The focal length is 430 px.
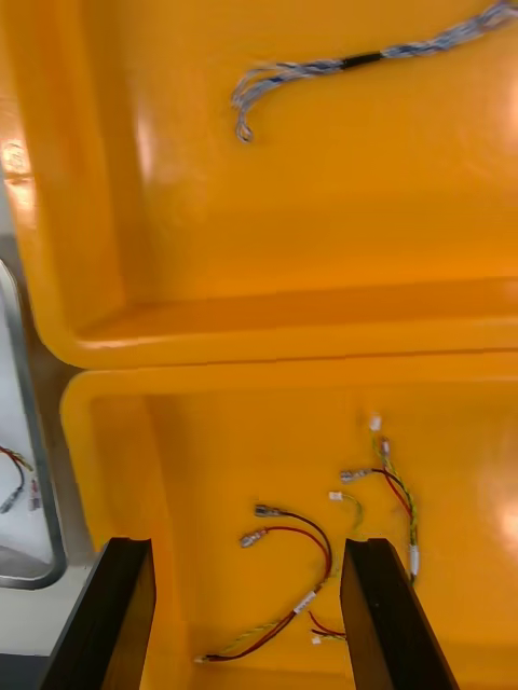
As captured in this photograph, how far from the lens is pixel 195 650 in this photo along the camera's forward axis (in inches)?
13.57

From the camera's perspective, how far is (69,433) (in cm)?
22.5

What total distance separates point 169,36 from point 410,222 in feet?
0.536

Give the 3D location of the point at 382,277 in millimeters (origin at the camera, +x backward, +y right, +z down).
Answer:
(-245, 76, -39)

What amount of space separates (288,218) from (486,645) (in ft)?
1.091

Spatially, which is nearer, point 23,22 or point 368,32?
point 23,22

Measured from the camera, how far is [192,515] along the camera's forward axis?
30.7cm

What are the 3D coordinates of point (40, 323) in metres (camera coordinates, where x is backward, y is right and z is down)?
(-0.209, -0.103, -0.010)

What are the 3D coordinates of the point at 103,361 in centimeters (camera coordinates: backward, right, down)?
(-21.1, -7.3, 0.8)

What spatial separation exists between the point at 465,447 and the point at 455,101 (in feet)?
0.651

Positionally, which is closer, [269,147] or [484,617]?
[269,147]

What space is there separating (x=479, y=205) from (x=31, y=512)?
1.189 feet

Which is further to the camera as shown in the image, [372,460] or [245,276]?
[372,460]

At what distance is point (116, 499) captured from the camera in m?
0.241

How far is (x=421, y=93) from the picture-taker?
216 millimetres

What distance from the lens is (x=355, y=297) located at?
236 mm

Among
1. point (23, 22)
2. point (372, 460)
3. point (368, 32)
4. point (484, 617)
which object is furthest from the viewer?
point (484, 617)

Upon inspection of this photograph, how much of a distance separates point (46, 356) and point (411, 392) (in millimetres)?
228

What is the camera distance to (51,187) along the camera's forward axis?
19.9 centimetres

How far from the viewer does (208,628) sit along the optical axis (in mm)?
336

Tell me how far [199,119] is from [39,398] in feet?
0.634

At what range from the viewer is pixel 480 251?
0.766ft

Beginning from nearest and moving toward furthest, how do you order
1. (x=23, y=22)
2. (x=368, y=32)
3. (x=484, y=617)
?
(x=23, y=22)
(x=368, y=32)
(x=484, y=617)
